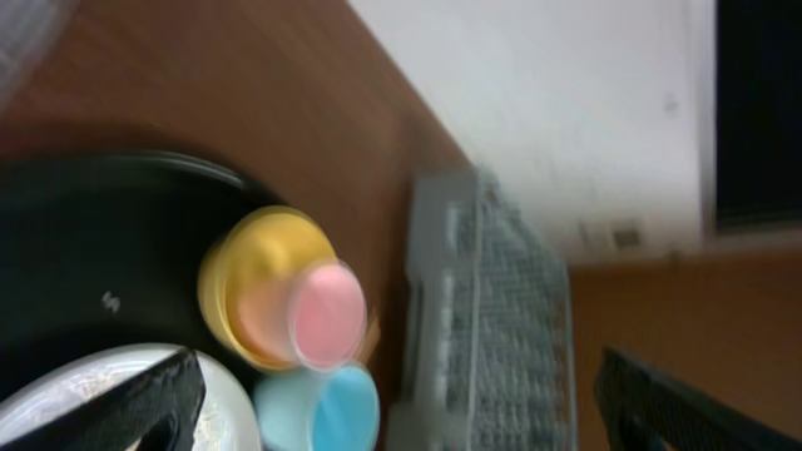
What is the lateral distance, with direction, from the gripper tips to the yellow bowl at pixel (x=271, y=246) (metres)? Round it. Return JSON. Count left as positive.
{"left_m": 0.11}
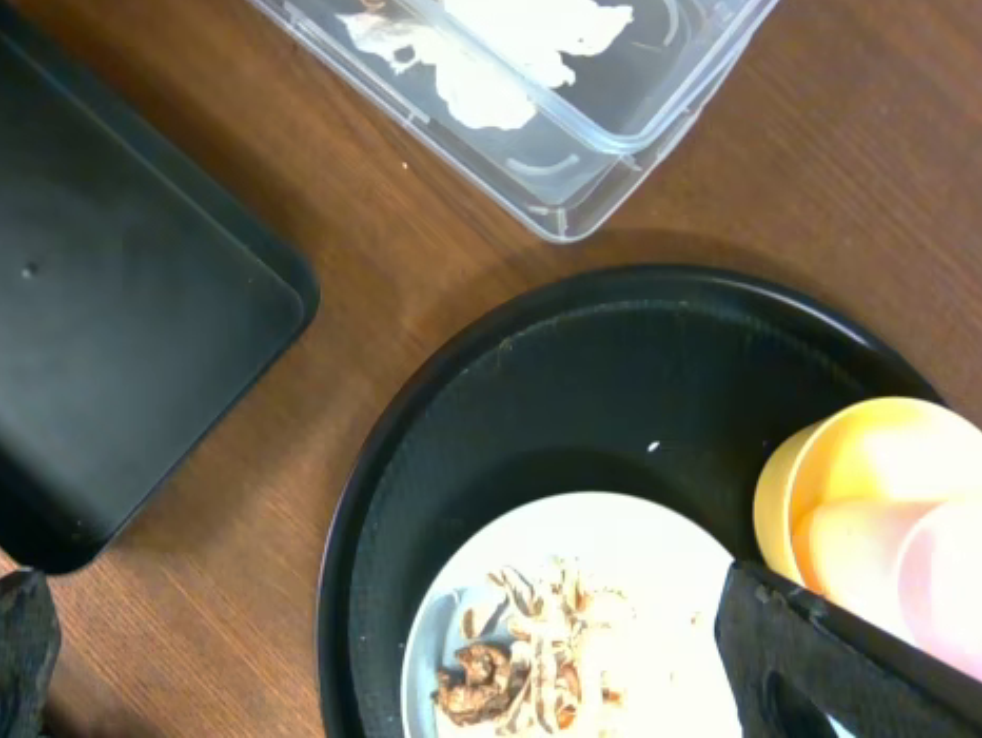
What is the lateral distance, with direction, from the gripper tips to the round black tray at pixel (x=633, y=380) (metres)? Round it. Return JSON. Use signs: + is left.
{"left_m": -0.13}
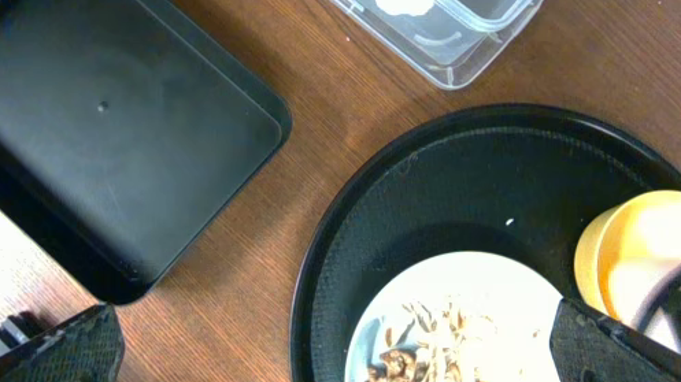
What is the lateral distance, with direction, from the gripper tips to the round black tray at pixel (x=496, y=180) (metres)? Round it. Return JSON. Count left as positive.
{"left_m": -0.13}
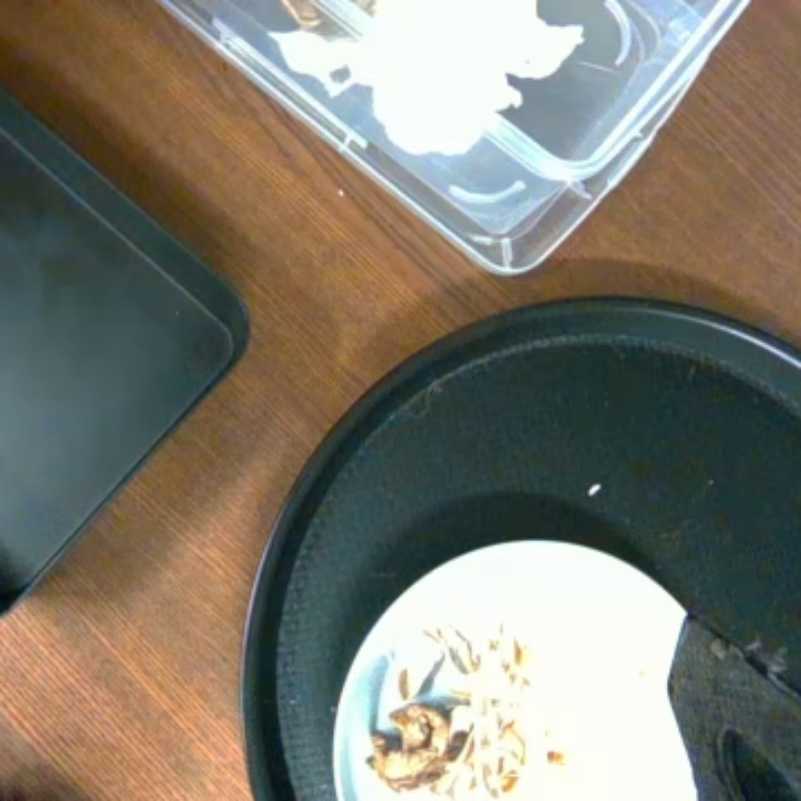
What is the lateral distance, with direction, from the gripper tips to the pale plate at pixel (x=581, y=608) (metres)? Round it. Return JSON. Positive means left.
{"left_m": -0.12}
